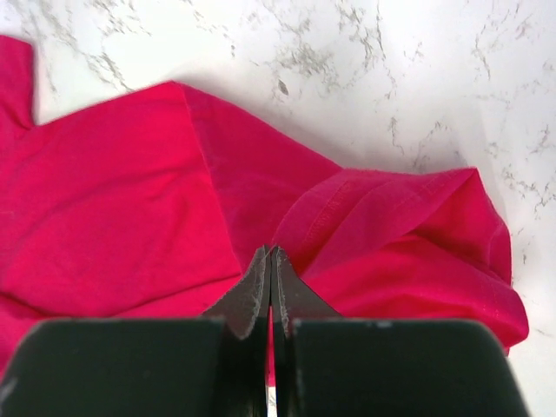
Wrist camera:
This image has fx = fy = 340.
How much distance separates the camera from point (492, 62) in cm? 23.1
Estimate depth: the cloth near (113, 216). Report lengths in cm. 34.1
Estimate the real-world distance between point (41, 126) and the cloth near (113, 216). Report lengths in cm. 12.6
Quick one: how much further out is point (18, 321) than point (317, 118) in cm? 11.7
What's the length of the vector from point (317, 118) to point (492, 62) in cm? 12.6
